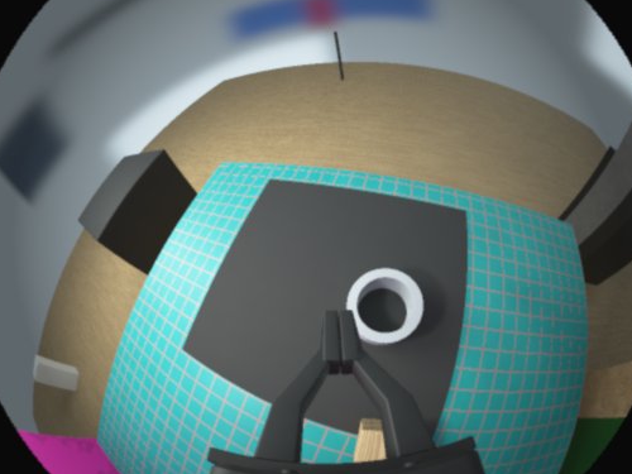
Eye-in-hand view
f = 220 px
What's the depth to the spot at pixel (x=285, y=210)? 44.5 centimeters
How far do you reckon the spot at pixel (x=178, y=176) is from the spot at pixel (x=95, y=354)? 198.2 centimeters
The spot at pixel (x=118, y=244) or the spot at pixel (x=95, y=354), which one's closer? the spot at pixel (x=118, y=244)
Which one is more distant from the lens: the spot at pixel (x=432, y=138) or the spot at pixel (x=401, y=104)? the spot at pixel (x=401, y=104)
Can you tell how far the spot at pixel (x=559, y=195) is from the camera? 112.9 centimeters
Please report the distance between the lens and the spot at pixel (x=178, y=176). 98.5 centimeters
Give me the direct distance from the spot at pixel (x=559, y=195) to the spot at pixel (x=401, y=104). 197.1 centimeters
